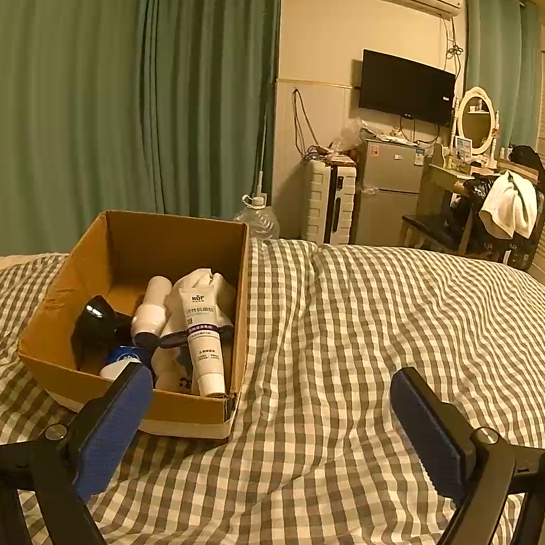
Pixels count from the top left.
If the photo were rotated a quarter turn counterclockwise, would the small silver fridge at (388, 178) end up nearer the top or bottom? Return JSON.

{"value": "top"}

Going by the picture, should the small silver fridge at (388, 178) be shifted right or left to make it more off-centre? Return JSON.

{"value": "right"}

